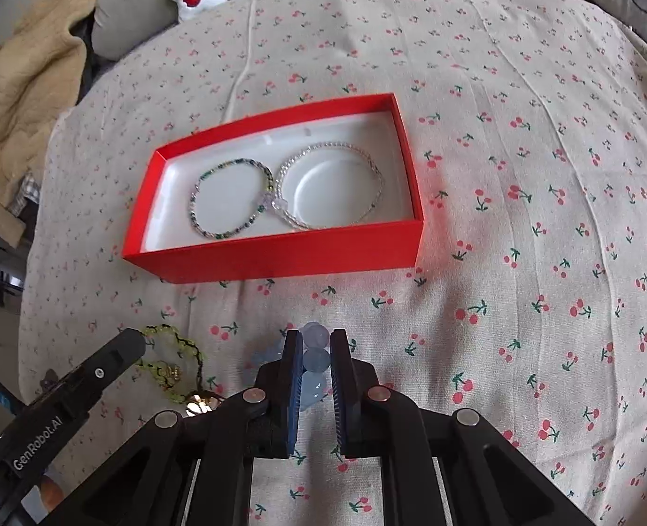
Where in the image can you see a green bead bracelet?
(170, 357)

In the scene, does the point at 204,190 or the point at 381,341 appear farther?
the point at 204,190

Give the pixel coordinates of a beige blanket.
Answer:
(20, 103)

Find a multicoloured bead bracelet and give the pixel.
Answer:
(193,204)

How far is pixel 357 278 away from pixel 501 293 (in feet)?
0.286

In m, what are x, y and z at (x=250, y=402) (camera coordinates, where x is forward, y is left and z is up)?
(0.072, 0.020, -0.039)

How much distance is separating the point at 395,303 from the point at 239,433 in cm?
12.1

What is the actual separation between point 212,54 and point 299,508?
0.483 m

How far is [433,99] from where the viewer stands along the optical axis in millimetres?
199

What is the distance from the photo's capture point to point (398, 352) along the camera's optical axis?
15.2 cm

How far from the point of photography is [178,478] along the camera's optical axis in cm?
4.9

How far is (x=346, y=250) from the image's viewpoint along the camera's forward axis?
0.475 ft

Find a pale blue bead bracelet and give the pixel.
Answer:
(317, 359)

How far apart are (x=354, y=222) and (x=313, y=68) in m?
0.185

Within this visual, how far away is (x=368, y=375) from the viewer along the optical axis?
0.087 metres

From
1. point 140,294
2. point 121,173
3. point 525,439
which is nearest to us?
point 525,439

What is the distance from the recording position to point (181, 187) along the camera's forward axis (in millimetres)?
188

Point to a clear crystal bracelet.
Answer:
[326, 145]

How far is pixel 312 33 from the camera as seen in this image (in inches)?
10.30

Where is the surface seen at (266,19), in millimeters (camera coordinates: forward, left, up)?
(279, 75, 329)

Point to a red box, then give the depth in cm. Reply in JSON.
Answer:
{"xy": [278, 254], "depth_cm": 14.9}

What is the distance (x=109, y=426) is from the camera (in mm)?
172

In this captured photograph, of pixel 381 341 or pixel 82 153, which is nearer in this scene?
pixel 381 341
